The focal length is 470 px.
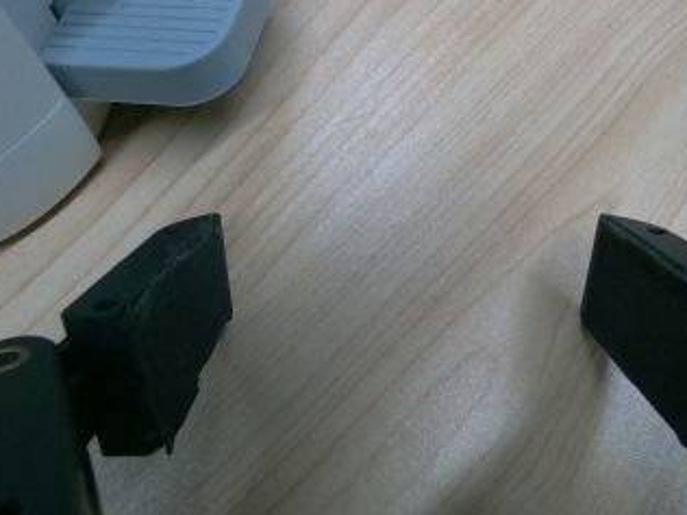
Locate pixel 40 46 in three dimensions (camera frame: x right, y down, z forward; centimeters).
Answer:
(-5.9, -4.1, 9.6)

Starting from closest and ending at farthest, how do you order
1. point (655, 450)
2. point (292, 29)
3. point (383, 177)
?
point (655, 450) < point (383, 177) < point (292, 29)

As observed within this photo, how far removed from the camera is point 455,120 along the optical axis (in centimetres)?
12.3

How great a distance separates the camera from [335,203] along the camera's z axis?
115 millimetres

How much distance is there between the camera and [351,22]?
0.140m

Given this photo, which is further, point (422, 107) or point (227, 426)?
point (422, 107)

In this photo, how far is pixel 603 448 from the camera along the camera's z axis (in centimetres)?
8.9

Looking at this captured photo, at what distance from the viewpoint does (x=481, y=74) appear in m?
0.130

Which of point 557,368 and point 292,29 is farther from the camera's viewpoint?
point 292,29

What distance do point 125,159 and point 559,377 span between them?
11.5 centimetres

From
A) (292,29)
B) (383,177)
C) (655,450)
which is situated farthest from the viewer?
(292,29)

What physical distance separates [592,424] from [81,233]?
0.120m

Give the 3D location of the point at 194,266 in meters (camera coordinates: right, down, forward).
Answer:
(-0.024, 0.001, 0.079)

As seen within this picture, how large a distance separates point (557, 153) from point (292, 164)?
0.068m

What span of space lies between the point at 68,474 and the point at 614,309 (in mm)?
80

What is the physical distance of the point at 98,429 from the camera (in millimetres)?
68

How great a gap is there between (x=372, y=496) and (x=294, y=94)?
100 millimetres

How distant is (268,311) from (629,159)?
9.8cm

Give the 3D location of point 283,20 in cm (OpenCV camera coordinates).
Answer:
(-1.7, -7.0, 14.1)

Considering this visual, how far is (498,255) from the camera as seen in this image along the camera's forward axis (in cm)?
10.7

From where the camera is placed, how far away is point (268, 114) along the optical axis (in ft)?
0.415

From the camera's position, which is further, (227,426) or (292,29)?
(292,29)

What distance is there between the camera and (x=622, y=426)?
9.0 centimetres
